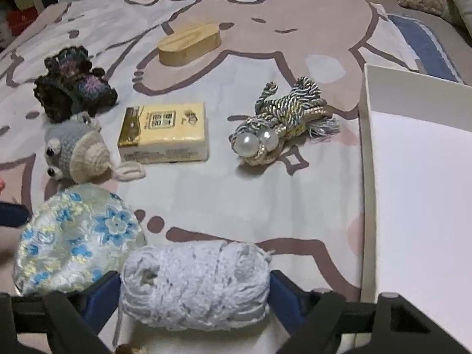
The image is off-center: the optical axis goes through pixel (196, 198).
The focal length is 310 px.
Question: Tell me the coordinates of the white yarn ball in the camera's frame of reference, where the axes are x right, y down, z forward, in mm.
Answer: (-1, 38, 125)

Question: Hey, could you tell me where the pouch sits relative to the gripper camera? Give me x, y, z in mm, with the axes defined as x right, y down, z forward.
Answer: (-76, 27, 194)

